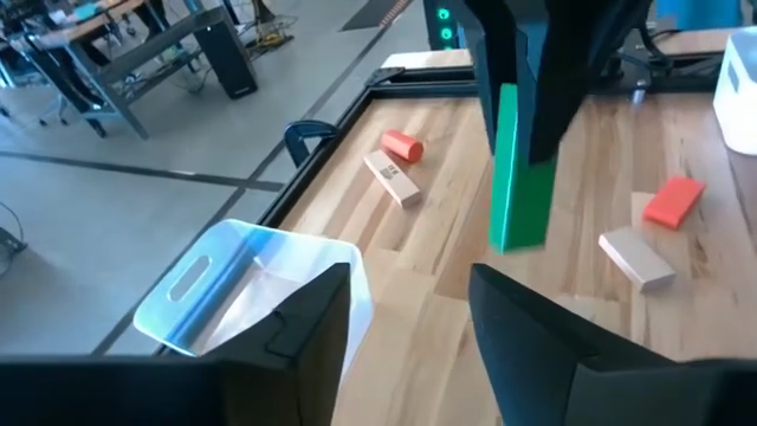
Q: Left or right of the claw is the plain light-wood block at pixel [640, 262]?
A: Right!
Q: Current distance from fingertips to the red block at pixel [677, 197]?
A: approx 39.7 centimetres
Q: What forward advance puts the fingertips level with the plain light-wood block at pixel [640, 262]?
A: 21.1 centimetres more.
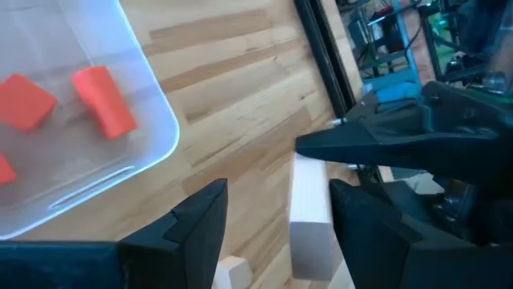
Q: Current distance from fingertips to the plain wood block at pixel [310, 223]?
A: approx 2.2 centimetres
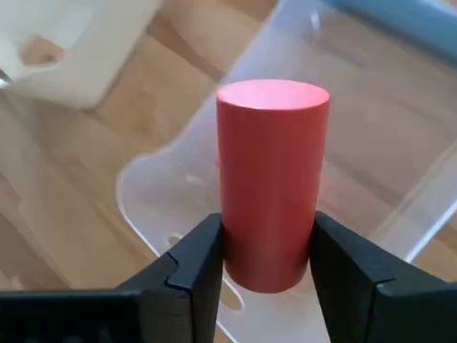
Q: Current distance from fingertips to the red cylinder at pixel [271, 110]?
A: approx 5.1 centimetres
